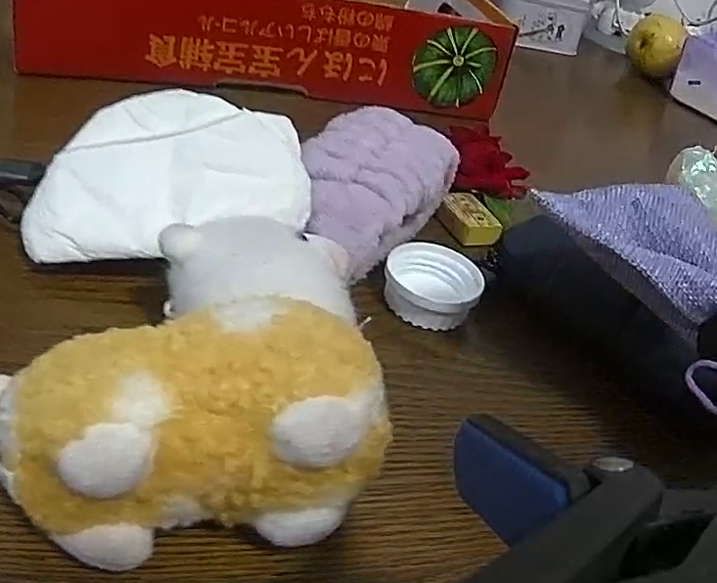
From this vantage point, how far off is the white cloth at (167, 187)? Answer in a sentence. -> The depth is 0.273m.
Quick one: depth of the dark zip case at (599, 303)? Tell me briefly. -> About 0.284m from the camera.
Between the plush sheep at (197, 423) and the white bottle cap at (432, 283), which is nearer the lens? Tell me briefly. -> The plush sheep, by the look of it.
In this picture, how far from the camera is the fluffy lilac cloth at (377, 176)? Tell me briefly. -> About 0.292m from the camera.
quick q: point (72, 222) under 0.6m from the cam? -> yes
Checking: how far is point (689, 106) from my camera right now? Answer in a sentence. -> Point (689, 106) sits about 0.665m away.
